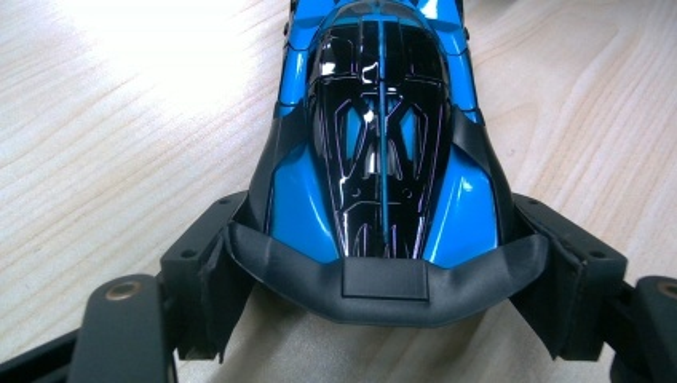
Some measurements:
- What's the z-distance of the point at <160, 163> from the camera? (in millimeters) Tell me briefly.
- 123 millimeters.
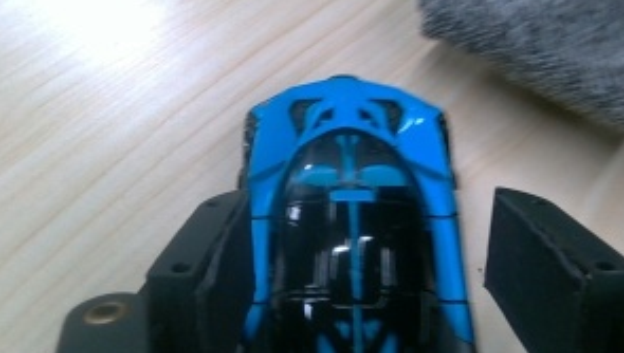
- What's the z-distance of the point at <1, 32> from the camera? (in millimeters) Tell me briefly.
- 210 millimeters.
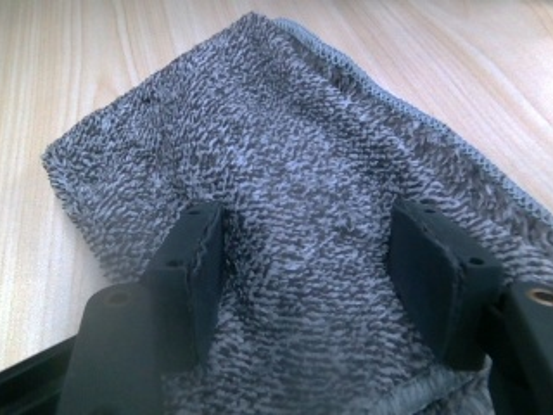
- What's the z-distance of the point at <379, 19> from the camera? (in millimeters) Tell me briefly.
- 175 millimeters.
